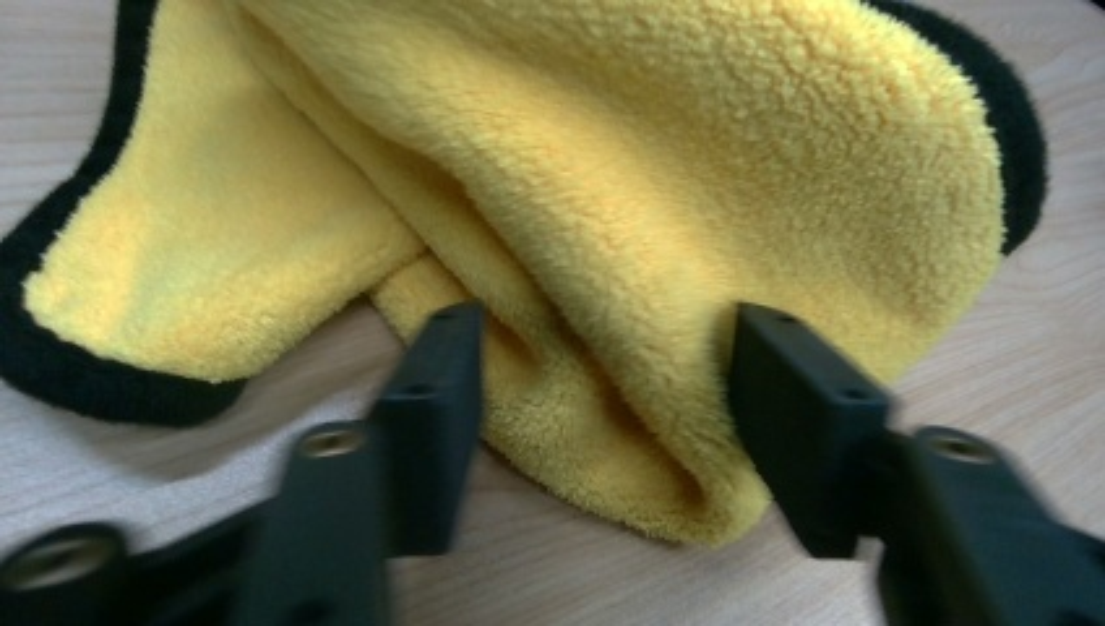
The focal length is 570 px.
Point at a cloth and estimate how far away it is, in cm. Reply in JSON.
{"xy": [626, 196], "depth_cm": 9.4}
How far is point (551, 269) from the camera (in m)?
0.09
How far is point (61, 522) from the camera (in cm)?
9.8
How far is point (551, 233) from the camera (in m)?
0.09
